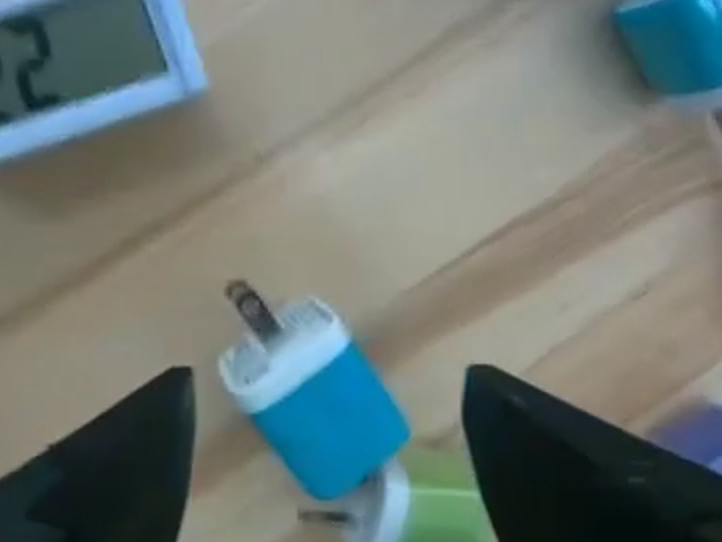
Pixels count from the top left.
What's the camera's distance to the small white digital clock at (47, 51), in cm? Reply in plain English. In this image, the depth of the small white digital clock at (47, 51) is roughly 13.9 centimetres.
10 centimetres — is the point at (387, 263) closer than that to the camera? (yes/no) No.
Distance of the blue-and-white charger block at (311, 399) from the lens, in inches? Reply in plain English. The distance from the camera to the blue-and-white charger block at (311, 399) is 6.2 inches.
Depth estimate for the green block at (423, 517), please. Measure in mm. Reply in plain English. Along the camera's viewing axis, the green block at (423, 517) is 181 millimetres out.
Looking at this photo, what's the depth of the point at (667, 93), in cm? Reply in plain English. From where the picture was taken, the point at (667, 93) is about 19.9 centimetres away.
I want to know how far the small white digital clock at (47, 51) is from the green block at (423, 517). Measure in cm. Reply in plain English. The estimated distance from the green block at (423, 517) to the small white digital clock at (47, 51) is 15.3 centimetres.
